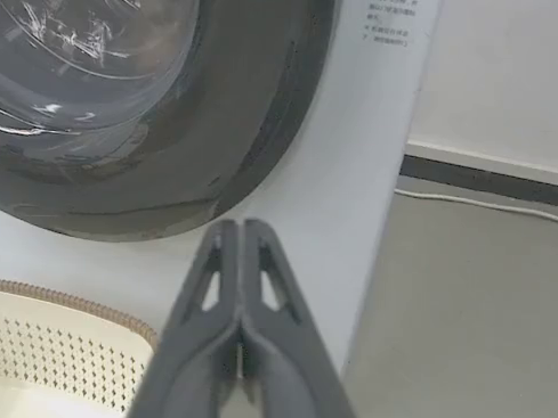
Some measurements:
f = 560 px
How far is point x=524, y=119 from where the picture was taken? The camera sees point x=524, y=119 at a depth of 0.937 metres.
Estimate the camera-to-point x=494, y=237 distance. The camera sees point x=494, y=237 at a depth of 0.943 metres.
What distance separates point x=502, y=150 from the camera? Point x=502, y=150 is at a depth of 0.979 metres.
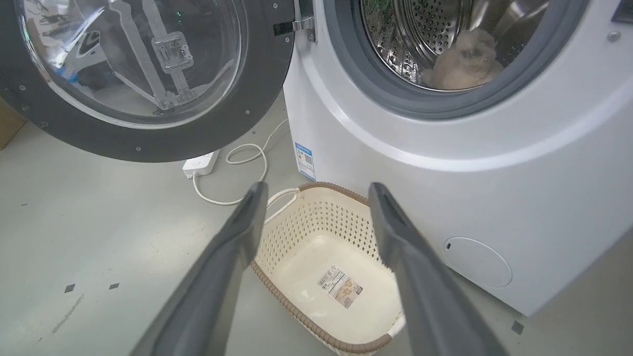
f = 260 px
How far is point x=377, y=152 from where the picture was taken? The camera sees point x=377, y=152 at a depth of 0.488 metres.
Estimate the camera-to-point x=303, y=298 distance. The camera sees point x=303, y=298 at a depth of 0.517 metres.
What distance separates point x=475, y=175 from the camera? Point x=475, y=175 is at a depth of 0.368 metres.
